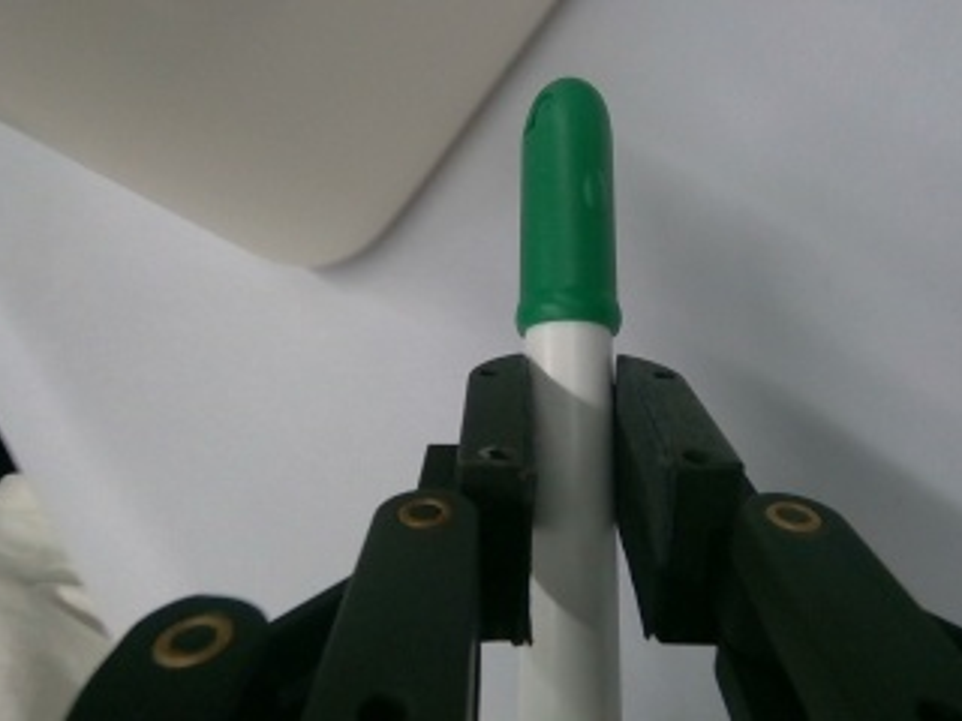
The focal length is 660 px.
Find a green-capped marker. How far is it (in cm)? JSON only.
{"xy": [569, 202], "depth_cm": 10.7}
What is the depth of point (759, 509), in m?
0.070
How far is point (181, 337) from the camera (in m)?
0.234
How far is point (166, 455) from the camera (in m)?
0.222
